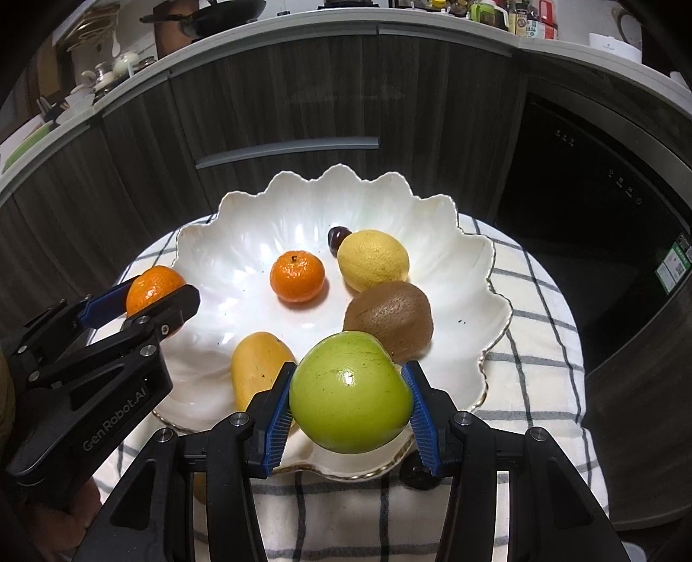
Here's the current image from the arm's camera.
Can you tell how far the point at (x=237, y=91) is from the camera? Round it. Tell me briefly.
Roughly 20 inches.
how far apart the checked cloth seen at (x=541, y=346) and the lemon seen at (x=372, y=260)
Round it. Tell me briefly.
Just about 7 inches.
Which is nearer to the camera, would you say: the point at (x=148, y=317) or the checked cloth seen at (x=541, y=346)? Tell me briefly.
The point at (x=148, y=317) is nearer.
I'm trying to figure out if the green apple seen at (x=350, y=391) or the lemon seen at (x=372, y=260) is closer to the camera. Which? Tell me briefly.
Going with the green apple.
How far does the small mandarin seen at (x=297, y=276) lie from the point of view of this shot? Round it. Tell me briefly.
The depth is 8 inches.
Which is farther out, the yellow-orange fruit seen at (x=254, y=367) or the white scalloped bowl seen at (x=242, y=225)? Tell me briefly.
That would be the white scalloped bowl.
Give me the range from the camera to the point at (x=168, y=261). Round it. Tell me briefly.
The camera is 12 inches from the point at (x=168, y=261).
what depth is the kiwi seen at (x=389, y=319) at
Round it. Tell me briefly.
Somewhere near 7 inches.
